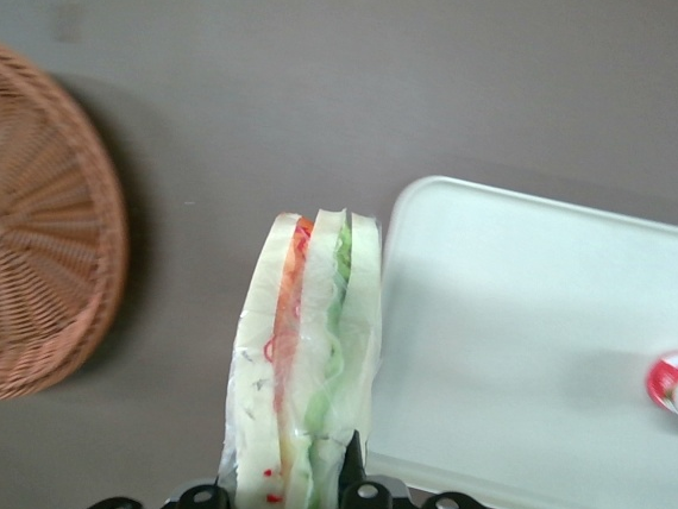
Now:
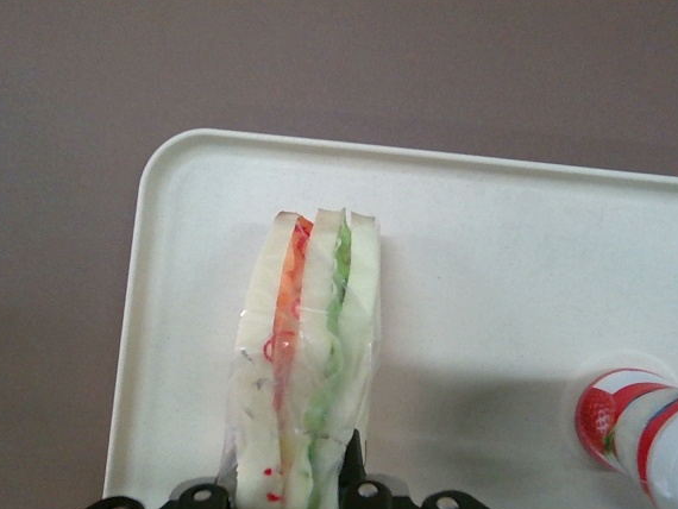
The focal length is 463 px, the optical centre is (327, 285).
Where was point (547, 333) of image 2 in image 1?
[639, 326]
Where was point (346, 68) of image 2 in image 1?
[538, 140]
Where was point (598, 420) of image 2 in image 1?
[665, 383]
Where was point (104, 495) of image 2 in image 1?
hidden
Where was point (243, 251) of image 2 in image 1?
[451, 256]
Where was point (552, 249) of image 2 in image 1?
[653, 275]
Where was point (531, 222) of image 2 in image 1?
[643, 258]
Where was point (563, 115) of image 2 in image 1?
out of view
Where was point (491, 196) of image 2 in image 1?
[621, 238]
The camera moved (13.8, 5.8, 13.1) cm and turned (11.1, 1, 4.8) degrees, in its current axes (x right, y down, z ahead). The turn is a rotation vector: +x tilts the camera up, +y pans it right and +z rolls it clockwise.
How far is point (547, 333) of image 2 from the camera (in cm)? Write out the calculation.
Match in image 1: (639, 326)
Lens distortion: small
With the camera's turn undone = (639, 326) rotated by (-11.1, -1, -4.8) degrees = (643, 391)
Disparity in x = 643 − 547 = 96 px
Pixels from centre = 643 − 327 = 316 px
Depth = (focal length × move right − pixels from centre × move ahead) / disparity = (463 × 13.8 − 316 × 13.1) / 96 = (6389.4 − 4139.6) / 96 = 2249.8 / 96 = 23.4 cm
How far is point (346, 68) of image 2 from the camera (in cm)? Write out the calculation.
Match in image 1: (538, 140)
Lens distortion: small
With the camera's turn undone = (538, 140) rotated by (-11.1, -1, -4.8) degrees = (511, 219)
Disparity in x = 511 − 346 = 165 px
Pixels from centre = 511 − 327 = 184 px
Depth = (focal length × move right − pixels from centre × move ahead) / disparity = (463 × 13.8 − 184 × 13.1) / 165 = (6389.4 − 2410.4) / 165 = 3979 / 165 = 24.1 cm
